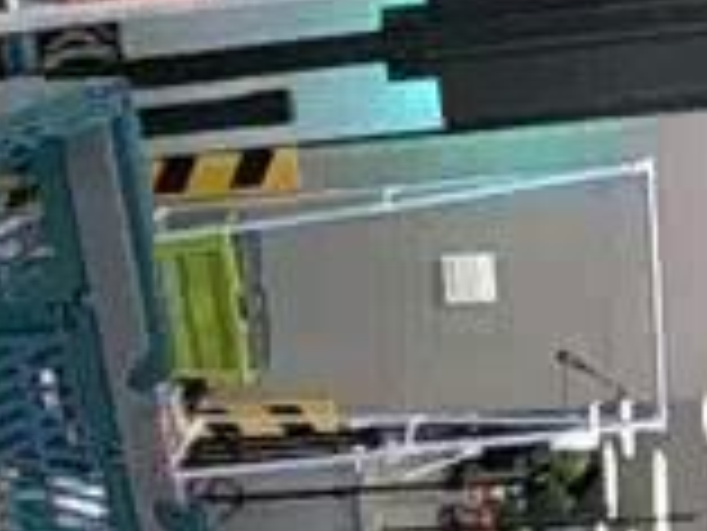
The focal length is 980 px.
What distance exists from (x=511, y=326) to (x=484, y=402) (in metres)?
0.208

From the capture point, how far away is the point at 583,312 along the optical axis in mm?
2322

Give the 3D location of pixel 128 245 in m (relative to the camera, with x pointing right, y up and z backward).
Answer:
(-0.126, 0.012, -0.552)

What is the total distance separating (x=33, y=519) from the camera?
24.24 inches

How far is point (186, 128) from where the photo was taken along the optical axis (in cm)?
181.6

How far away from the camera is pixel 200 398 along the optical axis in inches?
89.05

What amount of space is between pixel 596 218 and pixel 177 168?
3.293ft

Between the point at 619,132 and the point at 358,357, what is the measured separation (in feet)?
2.720

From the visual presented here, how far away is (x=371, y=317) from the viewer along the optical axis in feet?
7.858

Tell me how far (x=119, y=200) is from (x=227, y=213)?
67.29 inches

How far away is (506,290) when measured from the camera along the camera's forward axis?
233.4 cm

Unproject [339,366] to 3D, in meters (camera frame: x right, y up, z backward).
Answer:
(-0.031, -0.248, -2.442)

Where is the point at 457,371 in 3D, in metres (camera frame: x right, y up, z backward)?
(0.256, -0.257, -2.401)

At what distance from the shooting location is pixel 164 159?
7.793 feet

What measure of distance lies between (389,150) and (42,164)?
1777mm

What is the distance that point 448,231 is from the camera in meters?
2.317

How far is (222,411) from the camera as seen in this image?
2501 millimetres

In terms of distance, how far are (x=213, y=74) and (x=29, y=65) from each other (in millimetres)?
1023
